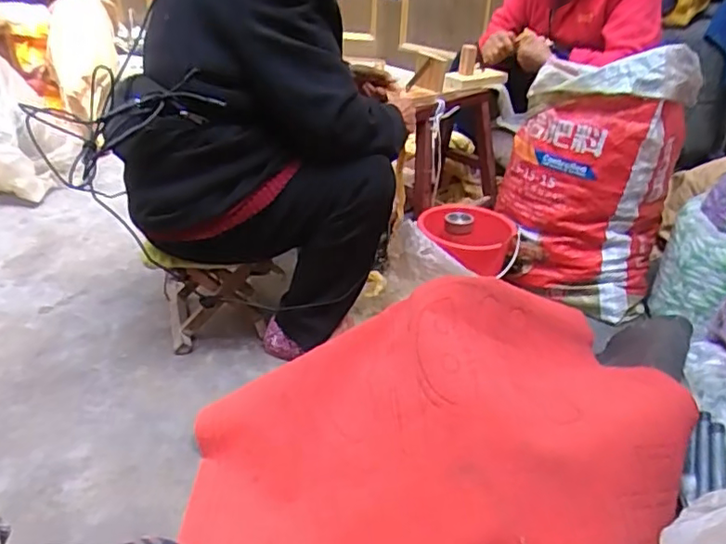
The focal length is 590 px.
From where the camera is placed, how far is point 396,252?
1305 millimetres

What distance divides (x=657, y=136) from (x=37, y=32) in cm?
197.2

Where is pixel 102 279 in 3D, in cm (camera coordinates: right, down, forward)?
(-60.9, 1.8, 138.0)

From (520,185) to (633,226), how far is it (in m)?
0.271

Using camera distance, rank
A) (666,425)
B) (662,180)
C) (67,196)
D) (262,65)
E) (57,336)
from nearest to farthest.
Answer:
(666,425) → (262,65) → (57,336) → (662,180) → (67,196)

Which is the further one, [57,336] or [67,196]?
[67,196]

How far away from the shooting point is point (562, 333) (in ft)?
3.469

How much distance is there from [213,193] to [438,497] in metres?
0.593

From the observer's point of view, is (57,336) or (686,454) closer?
(686,454)

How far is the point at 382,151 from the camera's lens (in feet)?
3.309

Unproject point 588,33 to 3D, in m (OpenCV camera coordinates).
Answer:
(0.632, -0.669, 1.657)

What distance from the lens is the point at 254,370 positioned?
1128mm

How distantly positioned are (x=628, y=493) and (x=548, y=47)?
1.261 m

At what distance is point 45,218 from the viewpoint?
63.60 inches

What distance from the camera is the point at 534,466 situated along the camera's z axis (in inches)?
28.65

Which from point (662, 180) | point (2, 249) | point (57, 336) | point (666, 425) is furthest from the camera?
point (2, 249)

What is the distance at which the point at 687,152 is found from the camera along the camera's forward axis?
203.9cm

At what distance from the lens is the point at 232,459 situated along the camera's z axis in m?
0.937

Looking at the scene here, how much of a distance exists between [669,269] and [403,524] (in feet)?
2.978

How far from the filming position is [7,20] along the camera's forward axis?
6.657 feet

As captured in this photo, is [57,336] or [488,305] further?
[57,336]

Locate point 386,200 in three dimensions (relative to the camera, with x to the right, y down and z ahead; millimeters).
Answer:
(40, -122, 1003)

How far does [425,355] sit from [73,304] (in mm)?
834
